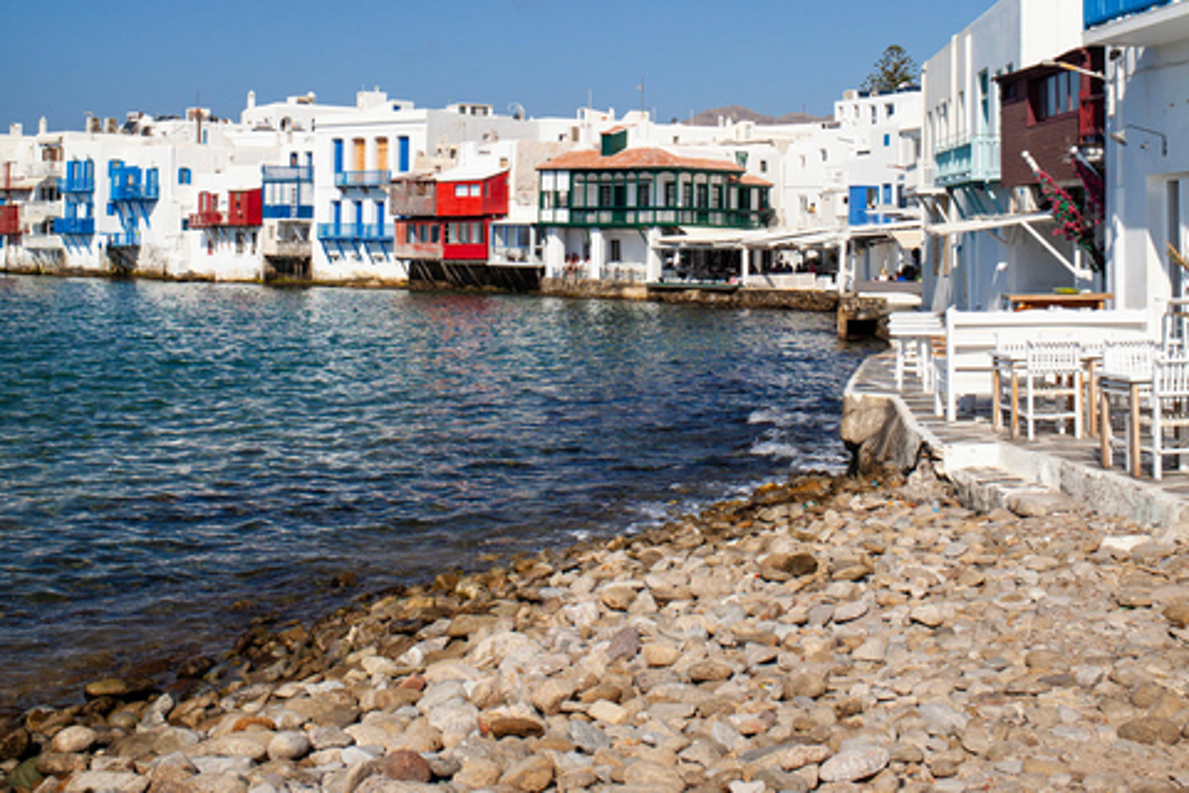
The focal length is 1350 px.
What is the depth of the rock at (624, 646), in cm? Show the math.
Edges: (627, 626), (627, 659)
Actual size ≈ 18.7 cm
Size in pixels = 659 - 626 = 33 px
Distance = focal length · actual size / size in pixels = 1350 · 18.7 / 33 = 765.0 cm
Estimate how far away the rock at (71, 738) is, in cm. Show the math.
Edges: (51, 739), (95, 739)
Actual size ≈ 24.2 cm
Size in pixels = 95 - 51 = 44 px
Distance = focal length · actual size / size in pixels = 1350 · 24.2 / 44 = 742.5 cm
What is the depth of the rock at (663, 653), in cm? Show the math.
Edges: (641, 654), (680, 654)
Actual size ≈ 21.5 cm
Size in pixels = 680 - 641 = 39 px
Distance = focal length · actual size / size in pixels = 1350 · 21.5 / 39 = 744.2 cm
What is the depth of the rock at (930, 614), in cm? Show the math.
Edges: (910, 610), (946, 619)
Actual size ≈ 20.8 cm
Size in pixels = √((946 - 910)² + (619 - 610)²) = 37 px
Distance = focal length · actual size / size in pixels = 1350 · 20.8 / 37 = 758.9 cm
